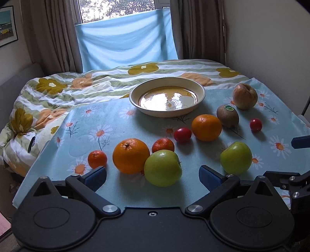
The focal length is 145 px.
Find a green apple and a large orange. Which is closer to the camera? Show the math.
Green apple: pixel (162, 168), depth ≈ 18.5 cm
Large orange: pixel (131, 155), depth ≈ 20.8 cm
Depths: 18.5 < 20.8
Closer to the camera: green apple
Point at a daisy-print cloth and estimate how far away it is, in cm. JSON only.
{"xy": [120, 124], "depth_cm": 33.7}
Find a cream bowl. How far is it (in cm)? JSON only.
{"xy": [167, 96], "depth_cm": 39.6}
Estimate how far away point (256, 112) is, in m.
0.311
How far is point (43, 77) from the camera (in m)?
1.012
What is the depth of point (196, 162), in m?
0.234
